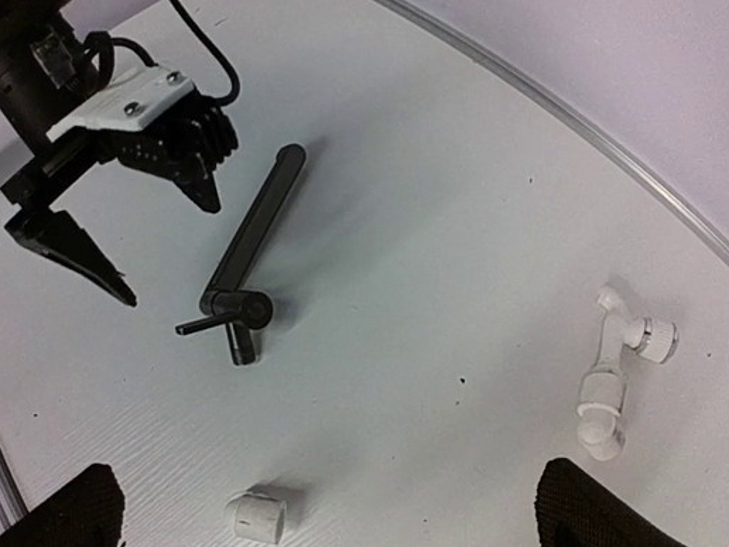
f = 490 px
Prompt: Is a small leftward camera yaw a good way to centre the faucet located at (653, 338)?
Response: No

Prompt: Quick one, camera's view: which side of the faucet is farther from the gripper, right or left?
Response: Right

